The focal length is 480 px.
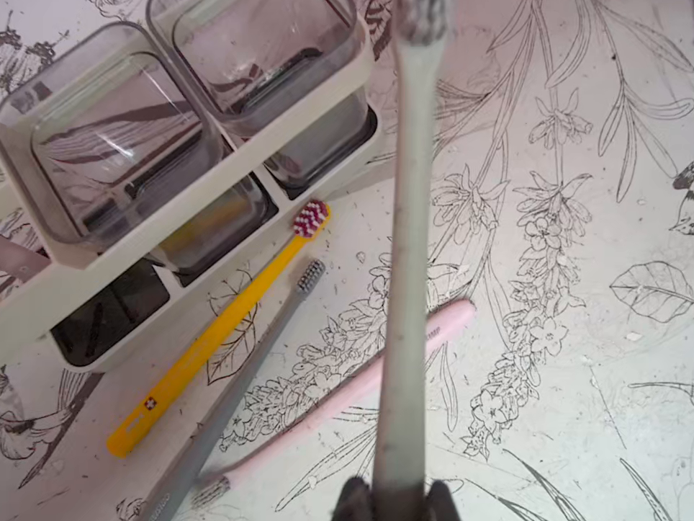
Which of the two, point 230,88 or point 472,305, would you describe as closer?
point 230,88

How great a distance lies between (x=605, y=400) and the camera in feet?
0.858

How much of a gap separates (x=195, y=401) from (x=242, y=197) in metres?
0.115

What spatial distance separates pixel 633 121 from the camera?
11.23 inches

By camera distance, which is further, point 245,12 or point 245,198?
point 245,198

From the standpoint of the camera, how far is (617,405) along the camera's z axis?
0.260 m

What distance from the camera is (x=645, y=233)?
27.3cm

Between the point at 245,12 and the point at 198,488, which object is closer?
the point at 245,12

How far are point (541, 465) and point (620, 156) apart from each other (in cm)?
17.9

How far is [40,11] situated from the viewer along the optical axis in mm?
366

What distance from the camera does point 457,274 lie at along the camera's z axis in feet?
0.941

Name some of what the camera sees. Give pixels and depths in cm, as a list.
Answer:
- pale grey toothbrush (412,185): 8.9 cm
- yellow toothbrush (215,335): 30.0 cm

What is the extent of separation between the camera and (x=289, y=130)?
0.728 ft

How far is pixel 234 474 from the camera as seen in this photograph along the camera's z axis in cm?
28.3

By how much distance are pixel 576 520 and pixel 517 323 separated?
0.330 feet

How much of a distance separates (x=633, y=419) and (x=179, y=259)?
26.9 cm

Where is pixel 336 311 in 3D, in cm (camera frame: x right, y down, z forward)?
(-0.5, 2.8, 29.5)

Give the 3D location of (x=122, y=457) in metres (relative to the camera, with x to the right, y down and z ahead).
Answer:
(-0.126, 0.105, 0.299)
